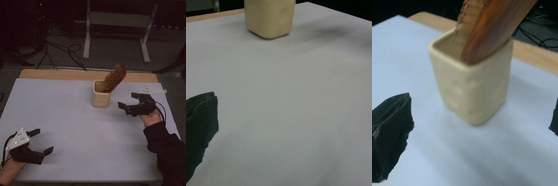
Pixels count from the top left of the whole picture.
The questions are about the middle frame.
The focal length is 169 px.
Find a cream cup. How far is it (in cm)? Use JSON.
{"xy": [270, 17], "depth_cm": 31.7}
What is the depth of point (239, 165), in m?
0.148
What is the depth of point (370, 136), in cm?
18.9
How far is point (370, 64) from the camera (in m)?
0.317
